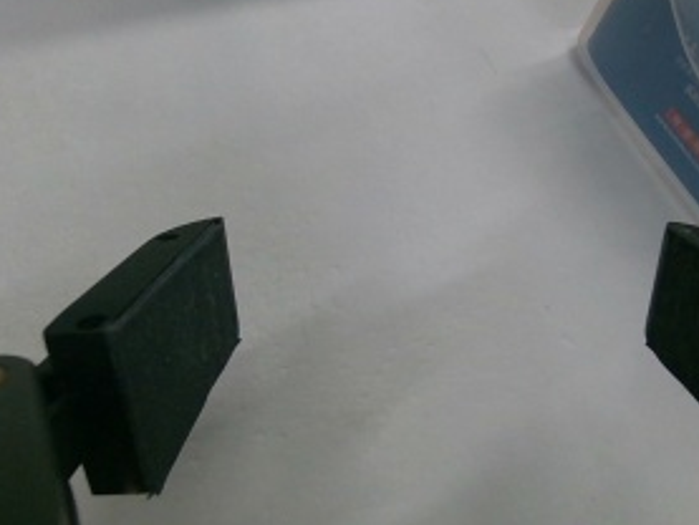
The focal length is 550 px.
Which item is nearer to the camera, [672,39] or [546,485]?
[546,485]

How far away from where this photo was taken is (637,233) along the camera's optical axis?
0.518 feet

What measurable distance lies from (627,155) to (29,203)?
0.564ft

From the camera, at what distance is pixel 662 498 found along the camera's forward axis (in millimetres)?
123

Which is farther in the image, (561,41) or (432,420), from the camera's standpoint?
(561,41)

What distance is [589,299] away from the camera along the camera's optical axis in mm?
146

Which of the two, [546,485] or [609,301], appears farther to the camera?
[609,301]

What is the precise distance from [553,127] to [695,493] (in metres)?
0.113

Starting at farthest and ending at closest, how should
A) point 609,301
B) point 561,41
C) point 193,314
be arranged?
point 561,41 → point 609,301 → point 193,314

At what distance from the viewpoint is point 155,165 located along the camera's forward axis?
14.7 centimetres

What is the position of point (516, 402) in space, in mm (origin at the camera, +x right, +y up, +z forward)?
(41, -34, 130)

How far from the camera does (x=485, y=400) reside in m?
0.129

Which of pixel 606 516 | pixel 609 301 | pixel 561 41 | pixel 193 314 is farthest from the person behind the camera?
pixel 561 41

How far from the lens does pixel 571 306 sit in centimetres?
14.4

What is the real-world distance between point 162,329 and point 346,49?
0.412ft

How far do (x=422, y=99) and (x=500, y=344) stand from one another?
8.1 cm

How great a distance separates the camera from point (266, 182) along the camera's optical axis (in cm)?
14.9

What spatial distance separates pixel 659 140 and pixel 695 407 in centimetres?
8.6

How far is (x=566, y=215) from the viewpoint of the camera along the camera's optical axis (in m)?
0.158

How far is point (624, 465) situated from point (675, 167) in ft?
0.320

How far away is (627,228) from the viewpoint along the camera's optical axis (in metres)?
0.158

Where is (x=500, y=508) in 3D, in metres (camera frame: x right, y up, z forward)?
(0.034, -0.055, 0.118)

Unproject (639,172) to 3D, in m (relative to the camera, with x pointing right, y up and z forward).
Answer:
(0.095, 0.029, 0.169)
